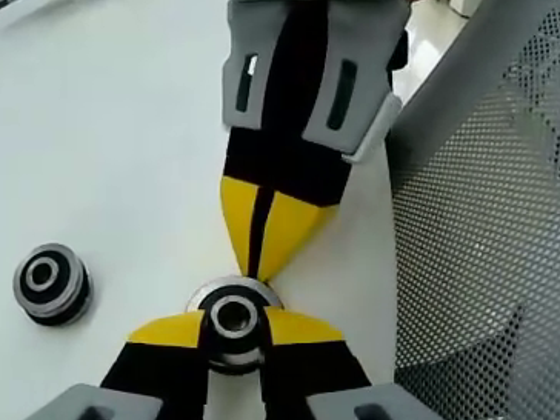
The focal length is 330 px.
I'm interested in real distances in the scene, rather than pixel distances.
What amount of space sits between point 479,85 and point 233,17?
161 millimetres

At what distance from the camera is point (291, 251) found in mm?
148

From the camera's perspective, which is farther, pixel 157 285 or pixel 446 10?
pixel 446 10

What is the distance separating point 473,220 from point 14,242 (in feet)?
0.904

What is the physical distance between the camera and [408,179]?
0.219 meters

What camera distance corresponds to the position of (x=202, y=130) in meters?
0.233

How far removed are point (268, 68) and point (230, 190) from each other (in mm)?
58

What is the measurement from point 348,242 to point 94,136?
204 mm

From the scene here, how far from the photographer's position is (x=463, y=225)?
6.47 inches

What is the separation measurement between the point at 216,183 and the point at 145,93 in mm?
136

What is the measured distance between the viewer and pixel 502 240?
13.9 centimetres

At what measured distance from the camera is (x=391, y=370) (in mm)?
135

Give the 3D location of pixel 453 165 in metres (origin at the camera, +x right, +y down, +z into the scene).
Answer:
(0.111, -0.025, 0.186)

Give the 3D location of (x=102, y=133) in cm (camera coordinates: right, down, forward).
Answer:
(-14.2, -5.8, 22.8)

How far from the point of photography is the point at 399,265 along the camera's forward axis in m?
0.192

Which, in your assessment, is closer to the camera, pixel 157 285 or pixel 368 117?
pixel 368 117

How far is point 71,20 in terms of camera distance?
433 millimetres

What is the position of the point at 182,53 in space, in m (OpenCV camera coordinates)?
(-0.107, -0.172, 0.319)

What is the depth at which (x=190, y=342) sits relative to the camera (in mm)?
91

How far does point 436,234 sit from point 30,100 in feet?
1.277

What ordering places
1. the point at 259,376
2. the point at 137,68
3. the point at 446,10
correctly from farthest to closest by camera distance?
the point at 446,10 → the point at 137,68 → the point at 259,376

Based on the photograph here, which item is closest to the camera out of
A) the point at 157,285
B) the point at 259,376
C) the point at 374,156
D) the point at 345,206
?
the point at 259,376

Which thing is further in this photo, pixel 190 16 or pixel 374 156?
pixel 190 16
